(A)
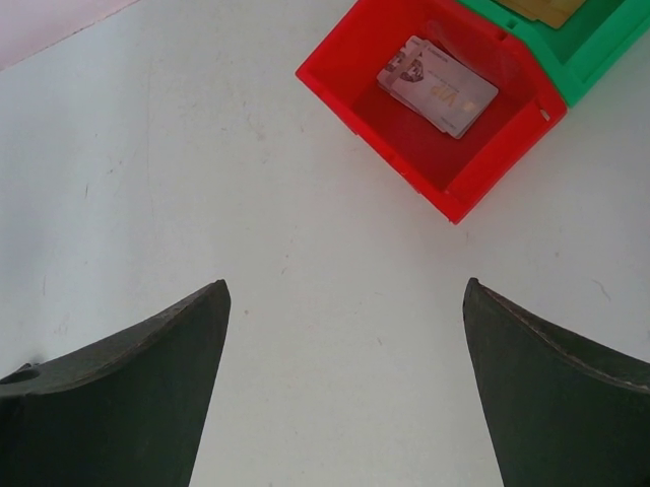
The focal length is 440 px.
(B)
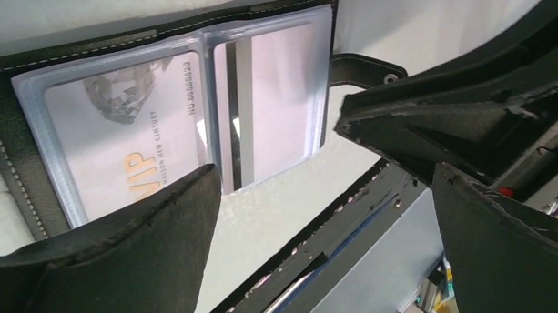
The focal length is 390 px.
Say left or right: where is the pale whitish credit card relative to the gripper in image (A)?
Right.

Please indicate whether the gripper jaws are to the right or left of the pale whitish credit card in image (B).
Right.

